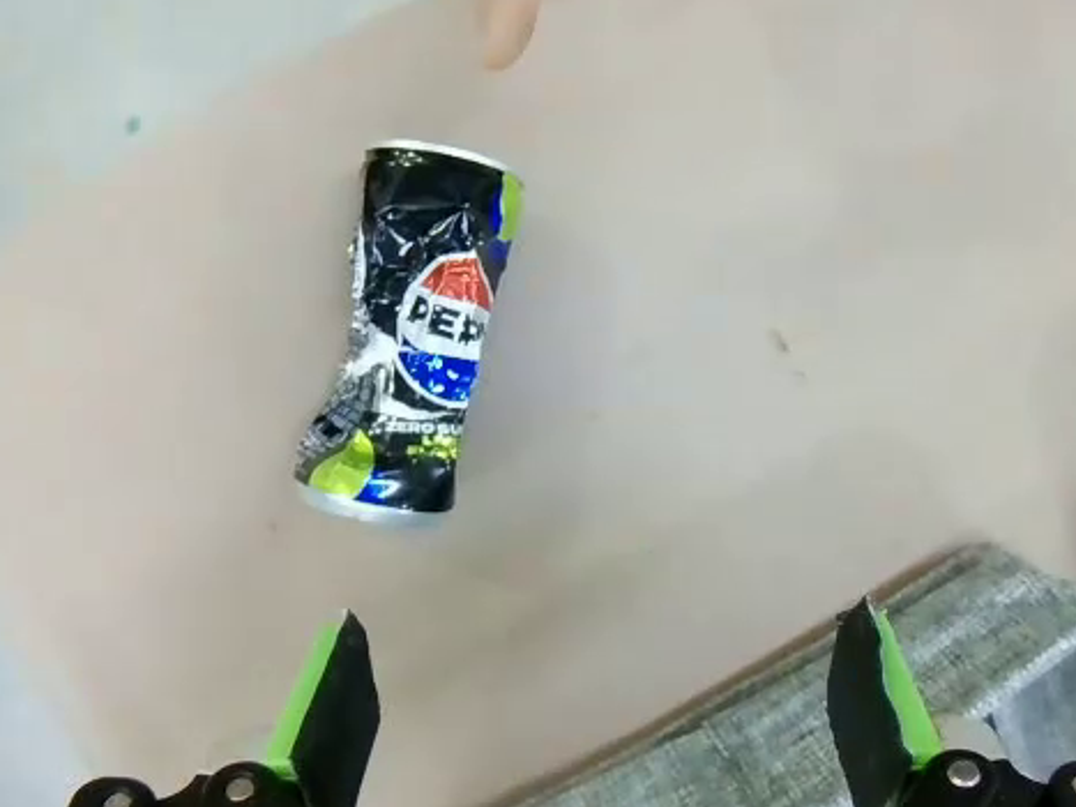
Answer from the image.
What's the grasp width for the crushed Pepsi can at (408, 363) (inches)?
1.6 inches
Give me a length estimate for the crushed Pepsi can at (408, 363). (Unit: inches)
4.3 inches
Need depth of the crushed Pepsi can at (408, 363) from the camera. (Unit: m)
0.245 metres
